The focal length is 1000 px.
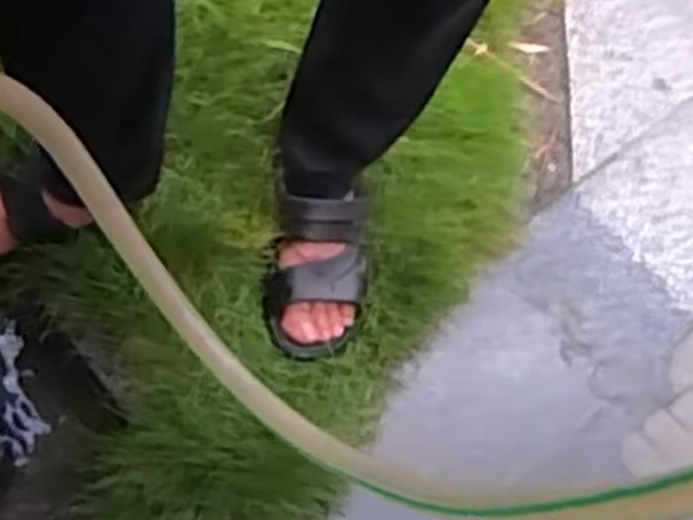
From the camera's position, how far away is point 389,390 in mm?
1059

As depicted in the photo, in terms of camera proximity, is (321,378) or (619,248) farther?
(619,248)

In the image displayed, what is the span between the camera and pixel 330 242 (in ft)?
3.453

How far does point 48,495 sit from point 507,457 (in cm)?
47.5

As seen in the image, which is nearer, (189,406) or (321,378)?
(189,406)

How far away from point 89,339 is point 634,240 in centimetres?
64.2

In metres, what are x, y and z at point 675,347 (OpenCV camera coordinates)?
(0.344, 0.098, 1.185)

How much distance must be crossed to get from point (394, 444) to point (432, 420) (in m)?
0.048

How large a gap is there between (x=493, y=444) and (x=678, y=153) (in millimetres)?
444

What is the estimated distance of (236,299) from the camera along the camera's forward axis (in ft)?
3.327

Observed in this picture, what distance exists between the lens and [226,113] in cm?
108.4

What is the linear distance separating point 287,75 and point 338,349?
30.6 cm

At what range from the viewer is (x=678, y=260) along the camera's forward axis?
4.061 feet

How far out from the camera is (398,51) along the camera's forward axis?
87.4 cm

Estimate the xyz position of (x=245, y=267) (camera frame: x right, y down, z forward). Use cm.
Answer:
(-10.5, 0.8, 101.9)

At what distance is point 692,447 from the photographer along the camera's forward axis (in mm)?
1112

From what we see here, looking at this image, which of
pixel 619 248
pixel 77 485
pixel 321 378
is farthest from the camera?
pixel 619 248

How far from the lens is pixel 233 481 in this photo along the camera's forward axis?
0.915m

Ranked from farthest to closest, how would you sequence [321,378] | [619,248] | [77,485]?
[619,248] > [321,378] > [77,485]

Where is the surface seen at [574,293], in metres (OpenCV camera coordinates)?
(0.240, 0.039, 1.178)

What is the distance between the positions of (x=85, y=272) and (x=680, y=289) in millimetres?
676

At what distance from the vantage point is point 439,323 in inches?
43.46
